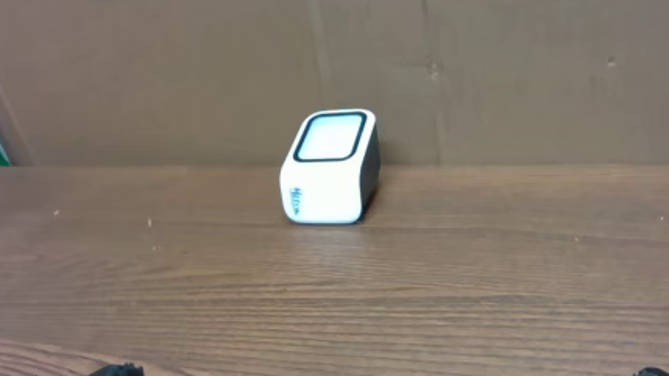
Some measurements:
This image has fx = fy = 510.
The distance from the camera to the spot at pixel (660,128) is 52.3 centimeters.
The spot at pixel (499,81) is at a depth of 57.4 centimeters.
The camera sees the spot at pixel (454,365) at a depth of 32.7 centimeters.
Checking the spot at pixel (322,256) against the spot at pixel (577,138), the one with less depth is the spot at pixel (322,256).
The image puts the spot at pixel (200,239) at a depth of 56.7 centimeters.
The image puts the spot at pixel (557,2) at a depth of 51.5 centimeters.
